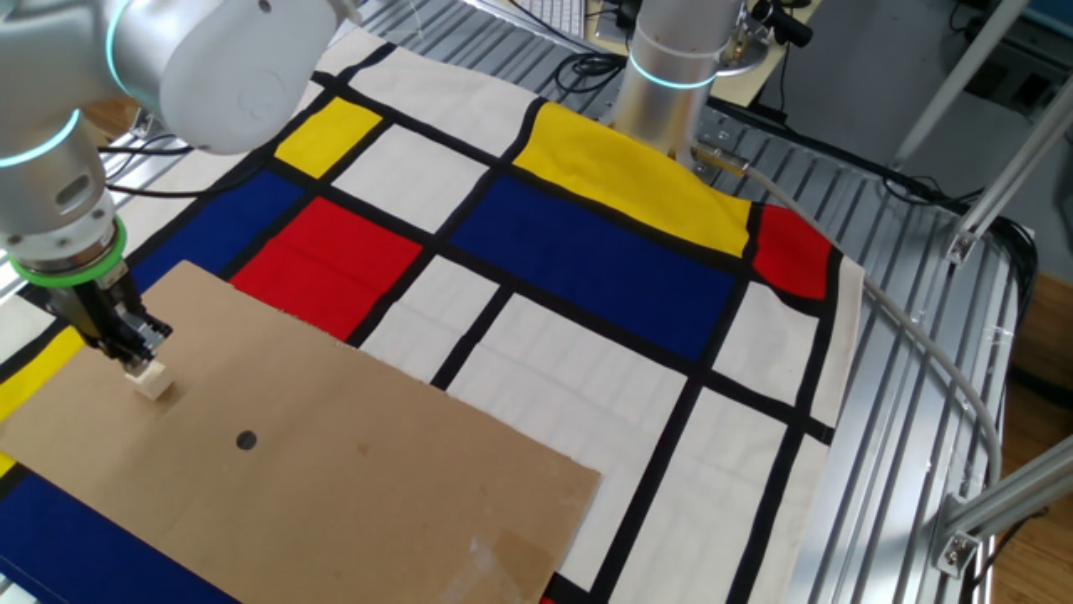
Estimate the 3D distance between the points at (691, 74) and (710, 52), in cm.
3.6
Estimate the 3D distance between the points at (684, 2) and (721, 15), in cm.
5.0
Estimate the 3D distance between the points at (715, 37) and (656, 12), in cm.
8.1
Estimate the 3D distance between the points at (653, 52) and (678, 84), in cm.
5.5
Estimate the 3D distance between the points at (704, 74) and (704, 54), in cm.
3.5
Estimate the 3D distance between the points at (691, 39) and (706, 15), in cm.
3.5
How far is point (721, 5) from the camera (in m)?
0.92
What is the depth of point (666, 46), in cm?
97.6
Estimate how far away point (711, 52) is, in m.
0.98
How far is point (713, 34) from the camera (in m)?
0.96
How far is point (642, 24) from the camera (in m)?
0.99
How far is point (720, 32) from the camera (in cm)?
96.0
